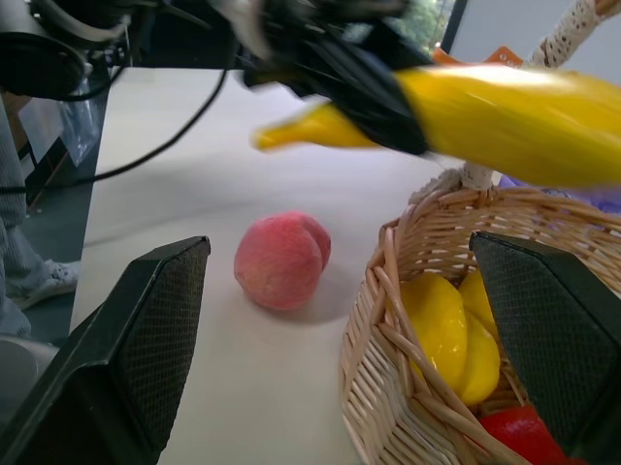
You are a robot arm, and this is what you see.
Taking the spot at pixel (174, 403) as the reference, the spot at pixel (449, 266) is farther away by 7.8 inches.
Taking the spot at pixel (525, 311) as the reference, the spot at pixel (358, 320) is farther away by 4.9 inches.
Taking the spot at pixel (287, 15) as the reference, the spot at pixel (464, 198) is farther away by 2.9 inches.
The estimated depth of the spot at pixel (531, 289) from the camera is 3.0 inches.
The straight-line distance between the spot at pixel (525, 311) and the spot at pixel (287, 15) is 5.9 inches.
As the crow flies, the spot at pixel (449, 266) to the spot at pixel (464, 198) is 2.2 inches.
